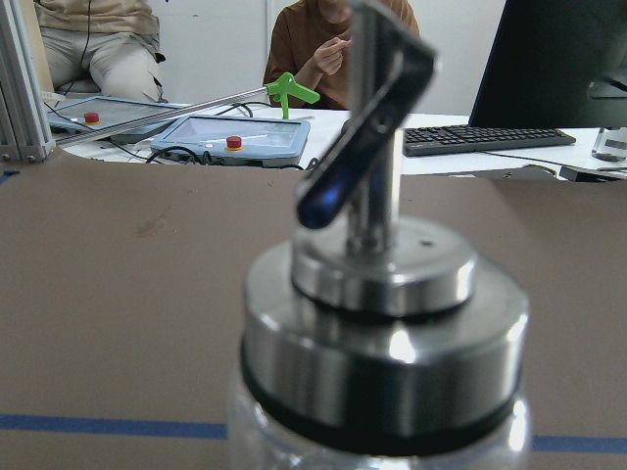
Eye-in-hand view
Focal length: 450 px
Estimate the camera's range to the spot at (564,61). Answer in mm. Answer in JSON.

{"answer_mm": 651}

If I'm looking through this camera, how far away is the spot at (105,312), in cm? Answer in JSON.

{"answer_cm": 35.0}

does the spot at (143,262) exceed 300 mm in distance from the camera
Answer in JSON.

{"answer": true}

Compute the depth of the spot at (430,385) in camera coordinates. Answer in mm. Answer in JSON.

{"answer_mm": 162}

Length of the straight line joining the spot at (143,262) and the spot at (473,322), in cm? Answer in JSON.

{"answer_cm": 31.6}

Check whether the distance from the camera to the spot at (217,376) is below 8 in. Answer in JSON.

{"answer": false}

